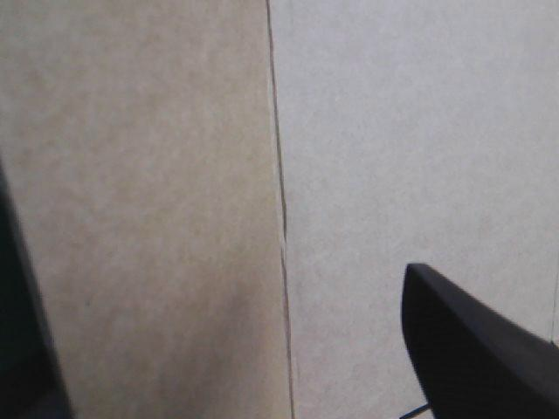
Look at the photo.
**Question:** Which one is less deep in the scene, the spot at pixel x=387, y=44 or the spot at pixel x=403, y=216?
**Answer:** spot at pixel x=387, y=44

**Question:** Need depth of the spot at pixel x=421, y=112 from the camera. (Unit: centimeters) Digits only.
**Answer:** 18.2

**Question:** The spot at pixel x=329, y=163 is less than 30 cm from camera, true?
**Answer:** Yes

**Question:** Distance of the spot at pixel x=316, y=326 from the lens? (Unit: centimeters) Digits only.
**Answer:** 18.3

